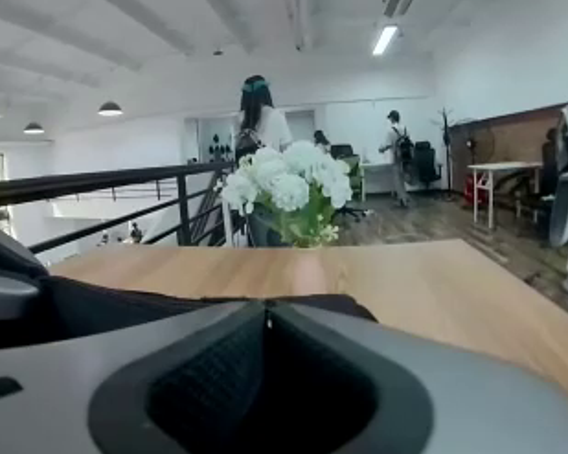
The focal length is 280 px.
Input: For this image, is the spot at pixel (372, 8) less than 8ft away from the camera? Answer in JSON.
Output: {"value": false}
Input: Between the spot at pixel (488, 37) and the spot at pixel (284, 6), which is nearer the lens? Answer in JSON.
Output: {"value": "spot at pixel (488, 37)"}
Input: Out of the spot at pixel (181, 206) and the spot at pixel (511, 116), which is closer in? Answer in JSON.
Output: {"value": "spot at pixel (181, 206)"}
